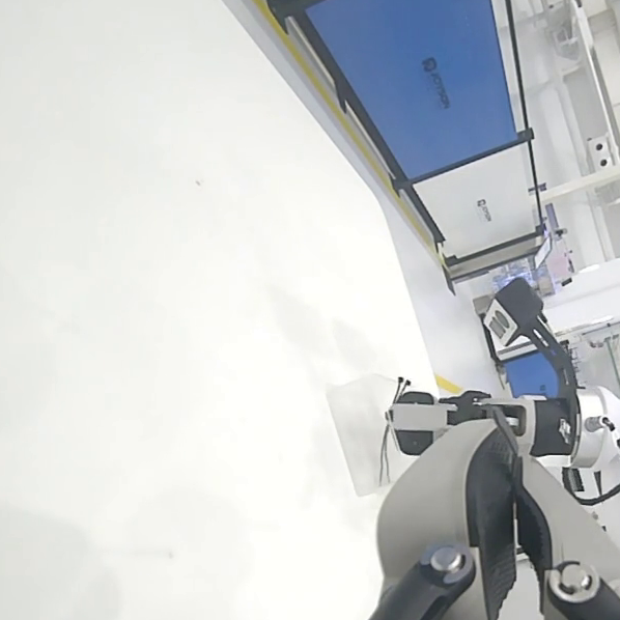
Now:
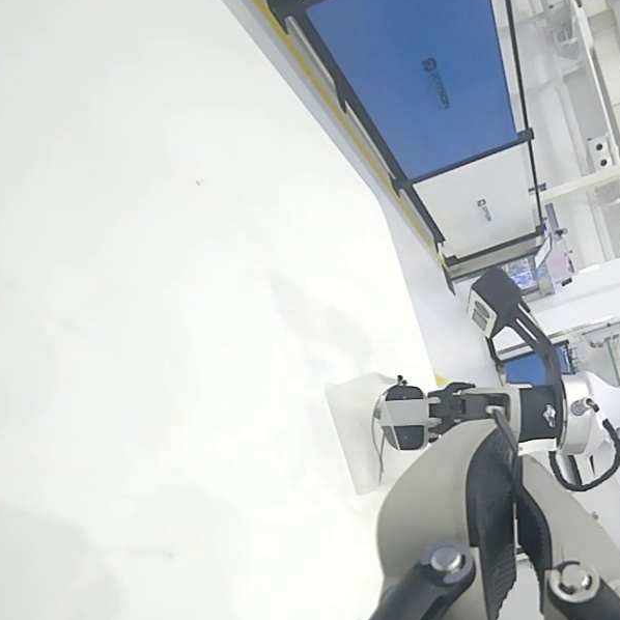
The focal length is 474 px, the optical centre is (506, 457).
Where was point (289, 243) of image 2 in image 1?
[289, 244]
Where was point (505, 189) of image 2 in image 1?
[505, 189]
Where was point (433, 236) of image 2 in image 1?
[433, 236]
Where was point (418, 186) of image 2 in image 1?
[418, 186]
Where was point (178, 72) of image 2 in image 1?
[178, 73]
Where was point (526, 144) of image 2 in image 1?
[526, 144]
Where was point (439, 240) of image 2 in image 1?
[438, 240]
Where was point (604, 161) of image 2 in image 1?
[604, 161]
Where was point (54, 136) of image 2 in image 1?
[54, 138]
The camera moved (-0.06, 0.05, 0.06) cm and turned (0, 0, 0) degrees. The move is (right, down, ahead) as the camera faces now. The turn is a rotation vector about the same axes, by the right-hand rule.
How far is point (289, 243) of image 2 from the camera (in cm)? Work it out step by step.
In image 1: (289, 244)
Lens distortion: small
With the camera's turn undone = (289, 244) rotated by (0, 0, 0) degrees = (289, 244)
Parallax in y = 244 - 243 = 1 px, too small to triangulate
Depth by eye: about 40.4 cm
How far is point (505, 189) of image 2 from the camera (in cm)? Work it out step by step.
In image 1: (505, 189)
Lens distortion: small
With the camera's turn undone = (505, 189) rotated by (0, 0, 0) degrees = (505, 189)
Parallax in x = 505 - 505 = 0 px, too small to triangulate
Depth by eye: about 349.4 cm
